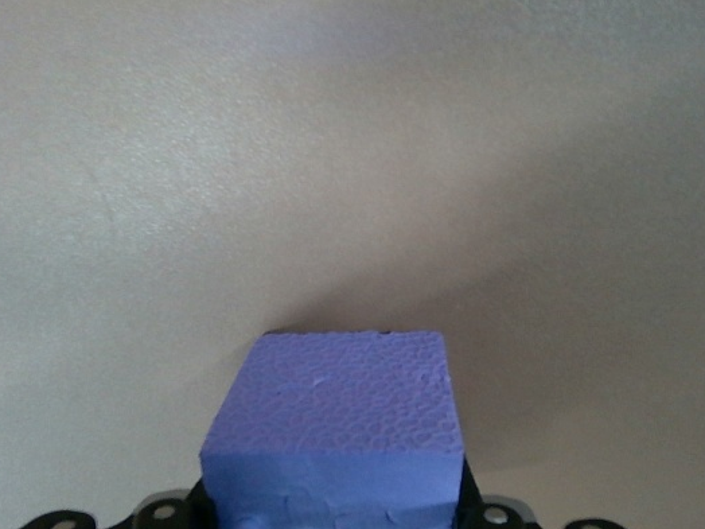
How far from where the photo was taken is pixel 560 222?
151 mm

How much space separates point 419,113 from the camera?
0.475 feet

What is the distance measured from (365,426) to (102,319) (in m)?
0.10

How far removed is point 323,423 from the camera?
0.400 feet

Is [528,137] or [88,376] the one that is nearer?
[528,137]

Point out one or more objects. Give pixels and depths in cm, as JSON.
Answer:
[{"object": "bluish-purple foam cube", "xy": [334, 446], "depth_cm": 11.4}]

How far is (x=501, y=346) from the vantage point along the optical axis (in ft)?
0.54

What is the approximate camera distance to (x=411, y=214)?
15.3 centimetres

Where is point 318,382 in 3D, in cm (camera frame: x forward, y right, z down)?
(13.9, -0.9, 3.2)

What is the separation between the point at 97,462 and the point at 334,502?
0.12 m

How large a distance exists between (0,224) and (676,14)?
0.20 metres

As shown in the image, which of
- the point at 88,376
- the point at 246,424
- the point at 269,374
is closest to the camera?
the point at 246,424

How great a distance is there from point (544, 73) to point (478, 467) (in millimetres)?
129

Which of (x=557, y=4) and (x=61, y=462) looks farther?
(x=61, y=462)

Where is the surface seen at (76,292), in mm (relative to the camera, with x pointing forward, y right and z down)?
(169, -88, 9)

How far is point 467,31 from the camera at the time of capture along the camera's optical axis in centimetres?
13.7

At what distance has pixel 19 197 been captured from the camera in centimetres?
16.1

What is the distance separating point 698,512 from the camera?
0.581 ft
